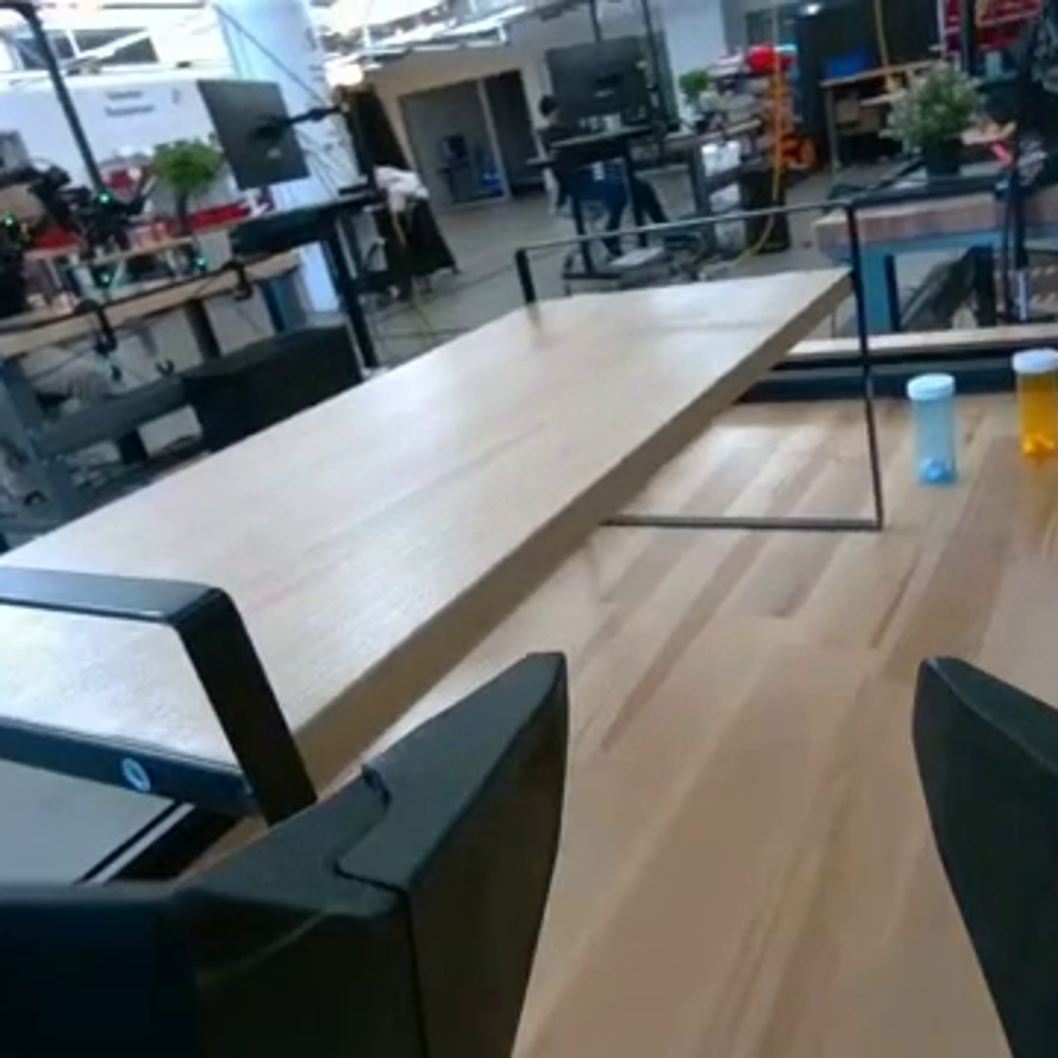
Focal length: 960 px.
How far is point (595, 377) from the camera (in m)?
0.370
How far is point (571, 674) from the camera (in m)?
0.458
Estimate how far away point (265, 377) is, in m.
3.195
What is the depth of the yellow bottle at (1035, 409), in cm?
59.4
